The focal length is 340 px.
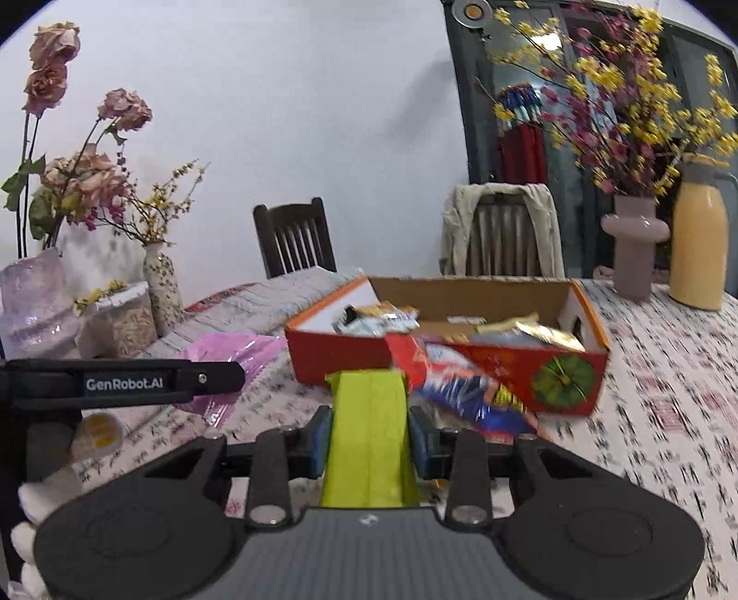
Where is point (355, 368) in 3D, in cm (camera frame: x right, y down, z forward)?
(-1.5, 3.5, 34.8)

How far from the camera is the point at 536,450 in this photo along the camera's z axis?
3.05 inches

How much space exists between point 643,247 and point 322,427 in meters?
0.679

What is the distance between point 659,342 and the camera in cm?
36.5

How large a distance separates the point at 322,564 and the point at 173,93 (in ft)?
3.432

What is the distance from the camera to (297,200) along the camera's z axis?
1241mm

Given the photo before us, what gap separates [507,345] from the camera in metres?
0.280

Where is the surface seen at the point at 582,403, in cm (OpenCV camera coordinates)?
(19.2, 6.3, 26.4)

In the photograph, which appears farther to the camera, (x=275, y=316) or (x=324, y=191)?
(x=324, y=191)

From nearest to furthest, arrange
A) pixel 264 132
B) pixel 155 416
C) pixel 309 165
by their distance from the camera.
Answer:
pixel 155 416
pixel 264 132
pixel 309 165

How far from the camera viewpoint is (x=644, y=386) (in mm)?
286

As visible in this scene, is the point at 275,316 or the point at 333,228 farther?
the point at 333,228

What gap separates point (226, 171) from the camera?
0.889 m

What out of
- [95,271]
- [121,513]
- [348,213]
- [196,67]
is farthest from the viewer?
[348,213]

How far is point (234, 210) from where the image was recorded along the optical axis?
942 mm

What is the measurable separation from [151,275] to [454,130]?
6.133 ft

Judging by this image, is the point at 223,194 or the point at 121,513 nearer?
the point at 121,513

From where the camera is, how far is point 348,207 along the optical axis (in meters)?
1.614

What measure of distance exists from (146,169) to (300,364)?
0.676 m

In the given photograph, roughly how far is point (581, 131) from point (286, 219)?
974 mm

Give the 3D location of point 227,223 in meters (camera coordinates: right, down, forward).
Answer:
(-0.425, -0.326, 0.921)

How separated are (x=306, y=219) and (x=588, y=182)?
5.583ft

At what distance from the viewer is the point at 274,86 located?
3.342 ft
